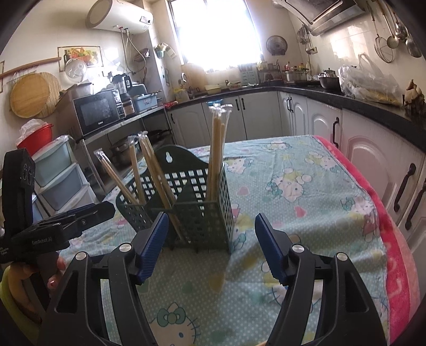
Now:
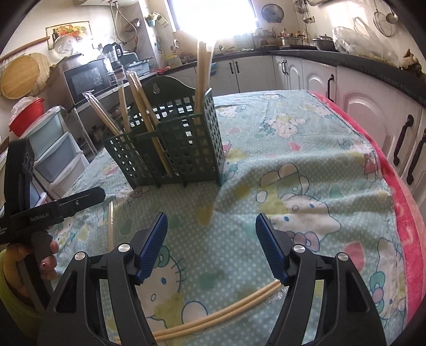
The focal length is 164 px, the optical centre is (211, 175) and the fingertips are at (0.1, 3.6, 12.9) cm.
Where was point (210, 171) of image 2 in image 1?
[221, 243]
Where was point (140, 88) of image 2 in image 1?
[153, 154]
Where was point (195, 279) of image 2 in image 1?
[208, 335]
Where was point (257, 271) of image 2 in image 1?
[259, 329]
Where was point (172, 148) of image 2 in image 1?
[187, 223]
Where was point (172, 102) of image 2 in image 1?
[184, 172]
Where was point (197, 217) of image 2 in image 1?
[209, 284]
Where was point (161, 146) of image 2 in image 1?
[175, 217]
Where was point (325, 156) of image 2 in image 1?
[327, 224]
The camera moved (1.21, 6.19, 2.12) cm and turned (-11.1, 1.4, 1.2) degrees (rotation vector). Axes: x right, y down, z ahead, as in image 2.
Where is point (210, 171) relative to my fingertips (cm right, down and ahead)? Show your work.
Match in image 1: (221, 243)
Lens distortion: too large to triangulate
Estimated depth ~ 23.1 cm
Right of the camera = (x - centre x) * depth / focal length = (210 - 211) * 23.1 / 164 = -0.1 cm
Down from the camera = (y - centre y) * depth / focal length = (171 - 175) * 23.1 / 164 = -0.6 cm
Offset = (right, down, depth) - fingertips = (-0.1, -0.6, 23.1) - (0.1, 3.6, 12.9) = (-0.2, -4.2, 10.2) cm
Is that point where the fingertips would close? no
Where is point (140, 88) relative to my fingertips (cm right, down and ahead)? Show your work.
Match in image 1: (153, 154)
Lens distortion: too large to triangulate
Estimated depth ~ 21.6 cm
Right of the camera ~ -11.2 cm
Down from the camera ~ -13.8 cm
Offset = (right, down, depth) - fingertips = (-11.2, -13.8, 21.6) - (0.1, 3.6, 12.9) = (-11.3, -17.4, 8.7) cm
Is that point where the fingertips would close? no
